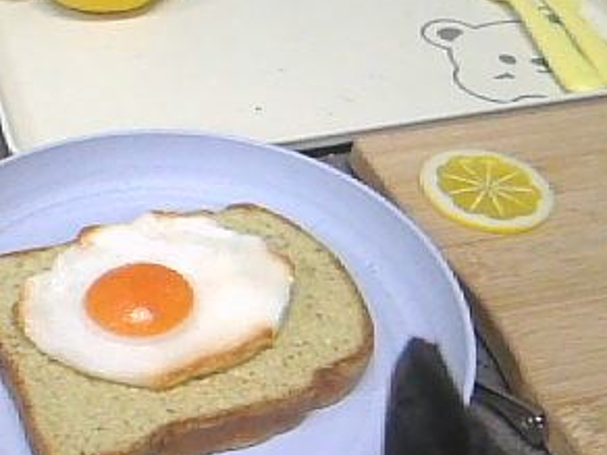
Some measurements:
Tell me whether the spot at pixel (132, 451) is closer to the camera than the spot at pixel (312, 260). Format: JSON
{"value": true}

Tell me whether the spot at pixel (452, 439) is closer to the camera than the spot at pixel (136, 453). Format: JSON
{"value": true}

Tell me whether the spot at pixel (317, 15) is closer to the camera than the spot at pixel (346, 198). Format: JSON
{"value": false}

